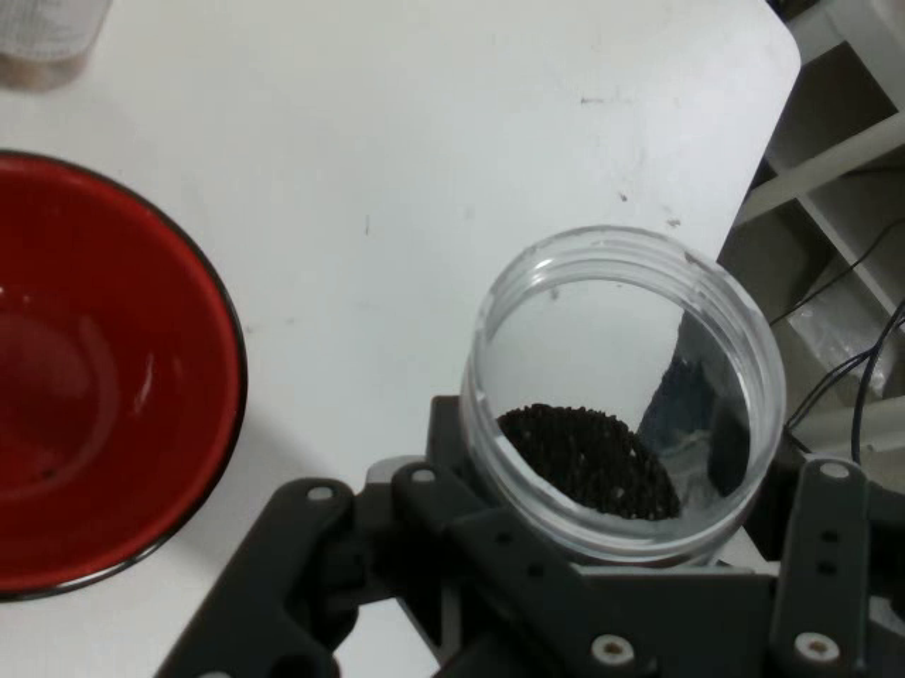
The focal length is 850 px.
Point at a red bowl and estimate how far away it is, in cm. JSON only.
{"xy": [123, 382], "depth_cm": 35.1}
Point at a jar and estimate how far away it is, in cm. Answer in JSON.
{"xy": [48, 36], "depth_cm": 33.8}
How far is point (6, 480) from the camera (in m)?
0.328
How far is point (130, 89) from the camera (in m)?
0.400
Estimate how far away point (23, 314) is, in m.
0.341
